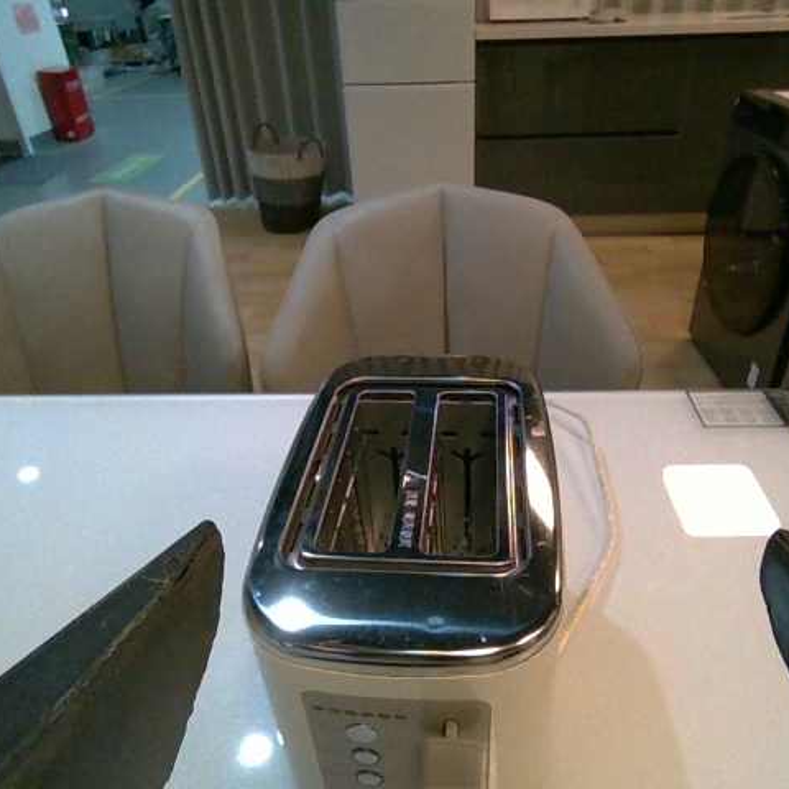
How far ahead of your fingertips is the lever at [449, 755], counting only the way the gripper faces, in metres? Approximately 0.093 metres.
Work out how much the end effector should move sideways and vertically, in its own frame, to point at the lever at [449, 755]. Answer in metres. Left: 0.003 metres / down: 0.206 metres.
